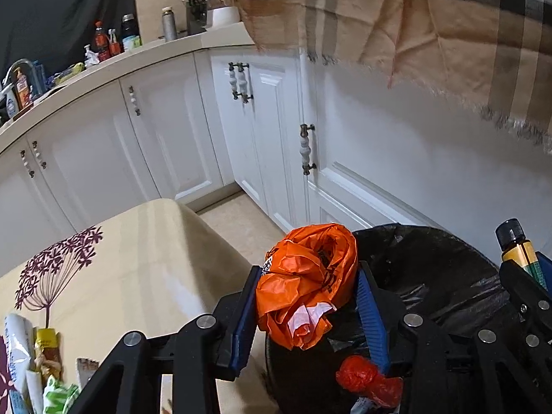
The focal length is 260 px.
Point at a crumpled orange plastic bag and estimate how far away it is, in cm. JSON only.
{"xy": [305, 283], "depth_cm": 9.8}
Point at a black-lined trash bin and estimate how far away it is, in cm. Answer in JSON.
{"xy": [431, 262], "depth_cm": 29.8}
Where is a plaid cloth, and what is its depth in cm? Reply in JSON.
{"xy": [472, 31], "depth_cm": 14.8}
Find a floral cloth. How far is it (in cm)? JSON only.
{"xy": [137, 262], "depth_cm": 18.2}
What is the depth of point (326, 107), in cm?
43.9
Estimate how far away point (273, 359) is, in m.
0.20
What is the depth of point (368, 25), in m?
0.22
